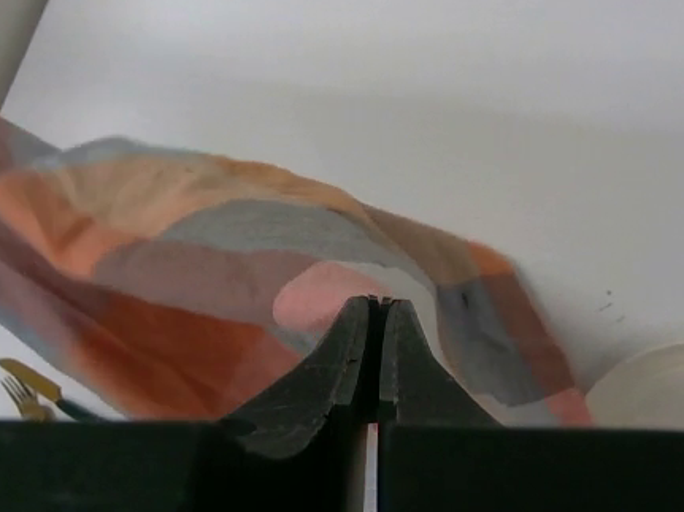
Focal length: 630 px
Give a pixel on the gold fork, and its distance along the optical axis in cm.
Answer: (21, 400), 71 centimeters
What depth would a depth sensor at the camera report for point (295, 164) (cm)? Round it.
Answer: 62 centimeters
